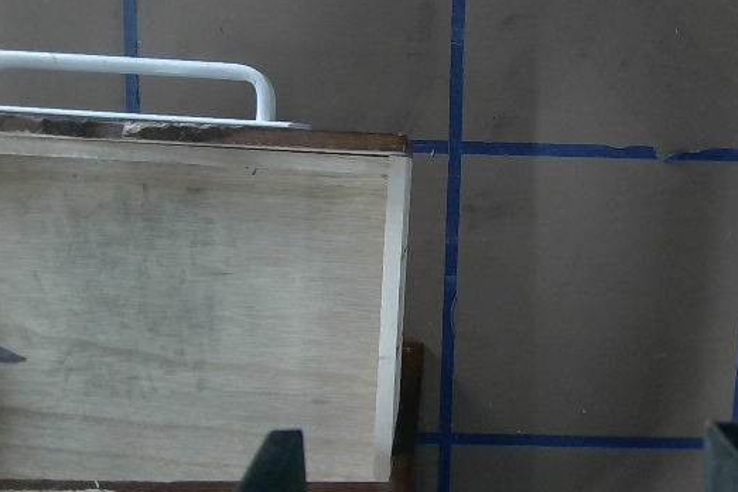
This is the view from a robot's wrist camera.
Q: Where does the white handle @ (6,60) sit laterally compared with the fingertips? Roughly is fine.
A: The side offset from the fingertips to the white handle @ (6,60) works out to 25cm left.
Q: Along the gripper's pointing direction, would the white handle @ (6,60) lie beyond a 10cm advance? Answer yes or no.
A: yes
